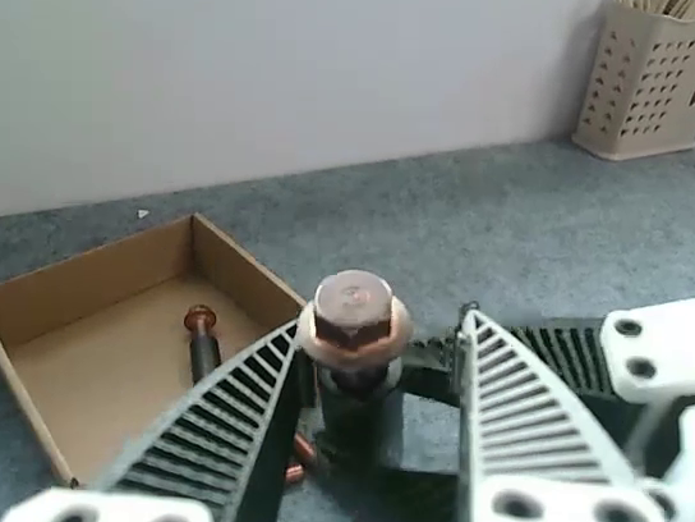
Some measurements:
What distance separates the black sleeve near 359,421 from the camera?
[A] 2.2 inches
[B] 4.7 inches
B
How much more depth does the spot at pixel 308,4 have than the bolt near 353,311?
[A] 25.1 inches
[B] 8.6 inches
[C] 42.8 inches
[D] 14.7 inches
D
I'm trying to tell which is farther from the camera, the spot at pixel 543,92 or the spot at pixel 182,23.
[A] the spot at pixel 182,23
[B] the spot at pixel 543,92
B
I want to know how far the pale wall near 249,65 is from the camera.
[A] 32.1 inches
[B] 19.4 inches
B
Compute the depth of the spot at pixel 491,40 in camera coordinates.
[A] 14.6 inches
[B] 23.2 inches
B
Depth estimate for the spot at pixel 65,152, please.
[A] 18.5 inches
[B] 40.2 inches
A
